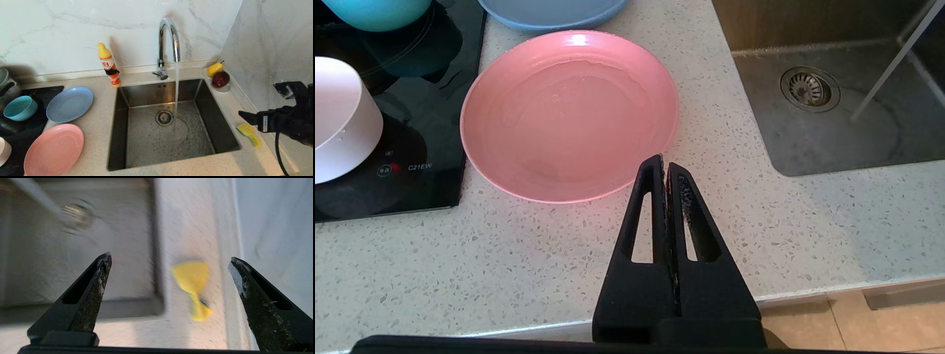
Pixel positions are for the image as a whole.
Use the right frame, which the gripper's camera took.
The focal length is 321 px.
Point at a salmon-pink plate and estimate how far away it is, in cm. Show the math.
Pixel: (569, 128)
Edges: (459, 116), (678, 116)
Size in the image = 678 - 459 = 219 px
Real size ≈ 20.3 cm
Distance from the camera = focal length * real size / size in the image = 321 * 20.3 / 219 = 29.8 cm
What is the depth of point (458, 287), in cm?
25.7
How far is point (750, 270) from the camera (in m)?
0.259
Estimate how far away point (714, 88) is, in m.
0.344
